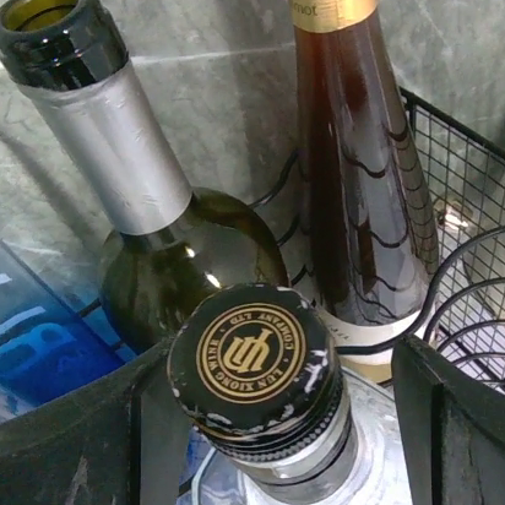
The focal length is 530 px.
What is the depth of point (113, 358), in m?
0.243
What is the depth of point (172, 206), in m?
0.171
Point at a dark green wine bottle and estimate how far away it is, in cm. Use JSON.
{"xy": [155, 248], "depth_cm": 17.9}
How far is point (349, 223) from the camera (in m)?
0.245
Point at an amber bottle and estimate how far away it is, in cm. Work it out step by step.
Location: (356, 193)
Edges: (303, 167), (415, 146)
Span in pixels = √((415 - 303)² + (167 - 146)²) = 114 px
True span ≈ 4.9 cm
Depth = focal length · true span / span in pixels = 530 · 4.9 / 114 = 22.8 cm
